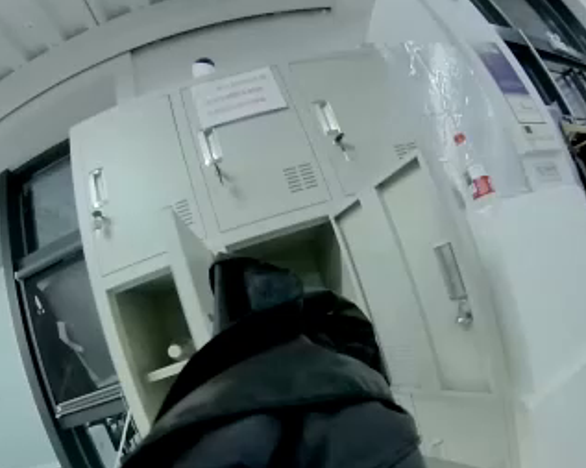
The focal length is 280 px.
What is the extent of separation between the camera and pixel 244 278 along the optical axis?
11.4 centimetres

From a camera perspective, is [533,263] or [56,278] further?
[56,278]

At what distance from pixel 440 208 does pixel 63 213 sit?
70.83 inches

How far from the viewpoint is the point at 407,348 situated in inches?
18.65

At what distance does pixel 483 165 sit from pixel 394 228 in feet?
1.520

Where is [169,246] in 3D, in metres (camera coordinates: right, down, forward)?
(-0.151, 0.011, 0.331)

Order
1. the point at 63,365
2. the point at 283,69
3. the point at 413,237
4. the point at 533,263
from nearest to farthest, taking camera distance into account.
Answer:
the point at 413,237
the point at 533,263
the point at 283,69
the point at 63,365

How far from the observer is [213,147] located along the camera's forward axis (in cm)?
64.4

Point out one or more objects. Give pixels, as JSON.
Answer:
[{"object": "black backpack", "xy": [278, 459]}]

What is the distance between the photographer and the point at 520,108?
135.1 centimetres

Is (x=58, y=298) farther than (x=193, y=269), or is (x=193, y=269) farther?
(x=58, y=298)

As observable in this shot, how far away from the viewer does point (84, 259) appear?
1.258 meters

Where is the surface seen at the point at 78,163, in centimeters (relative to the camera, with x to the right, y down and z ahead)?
(-52.0, -20.2, 61.7)

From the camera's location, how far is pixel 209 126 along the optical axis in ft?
2.163

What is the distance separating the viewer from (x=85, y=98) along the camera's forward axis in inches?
50.66

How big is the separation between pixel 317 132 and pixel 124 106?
48.7 centimetres

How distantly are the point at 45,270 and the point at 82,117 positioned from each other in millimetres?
839

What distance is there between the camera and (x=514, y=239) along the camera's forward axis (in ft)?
1.978
